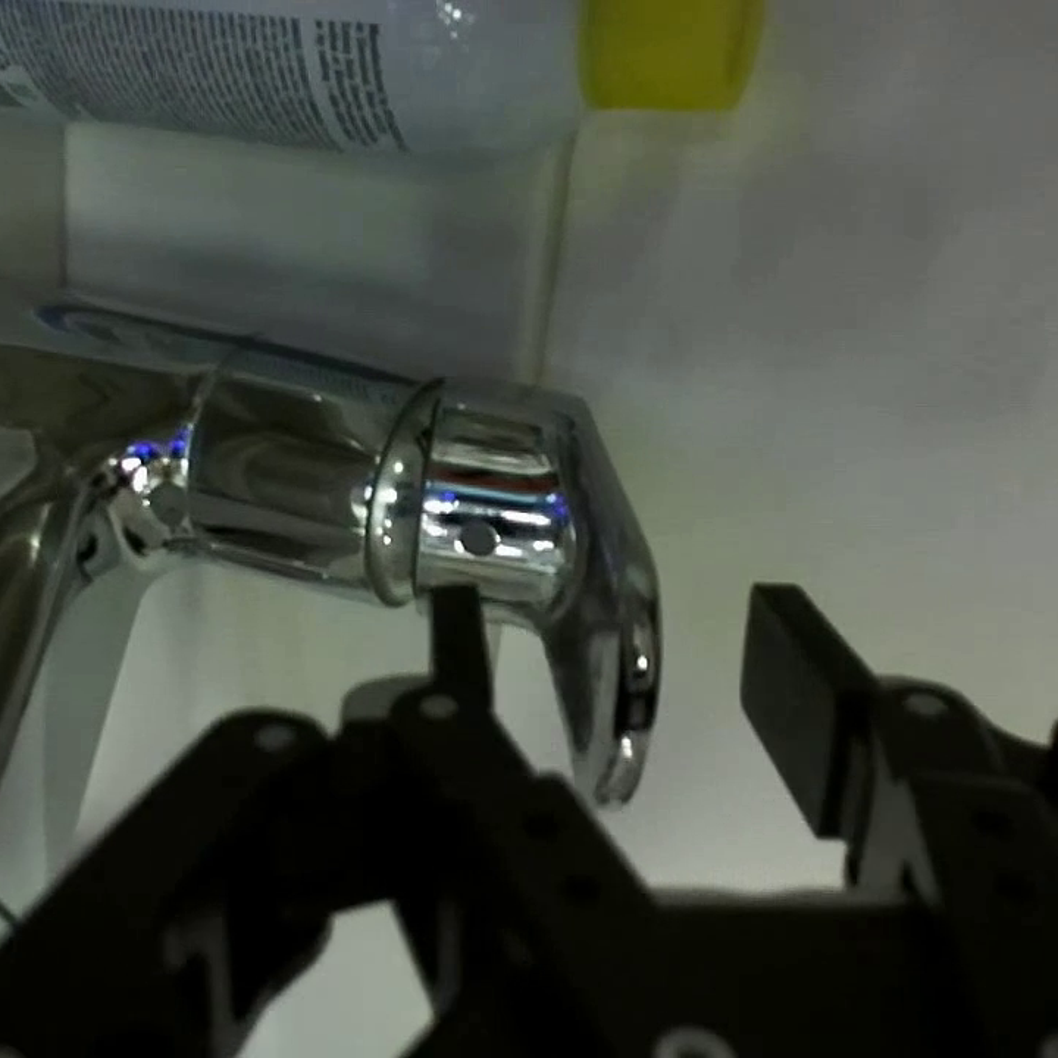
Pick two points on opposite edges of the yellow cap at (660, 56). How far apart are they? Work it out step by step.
Actual size ≈ 3.6 cm
Edges: (578, 56), (756, 56)
Apparent size = 756 − 578 = 178 px
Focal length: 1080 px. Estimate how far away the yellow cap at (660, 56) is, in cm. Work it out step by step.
Depth = focal length × actual size ÷ apparent size = 1080 × 3.6 ÷ 178 = 21.8 cm
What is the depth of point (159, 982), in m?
0.085
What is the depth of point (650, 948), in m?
0.079
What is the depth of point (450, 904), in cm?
10.5
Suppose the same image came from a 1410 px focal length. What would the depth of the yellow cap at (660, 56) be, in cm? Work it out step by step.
Depth = focal length × actual size ÷ apparent size = 1410 × 3.6 ÷ 178 = 28.5 cm
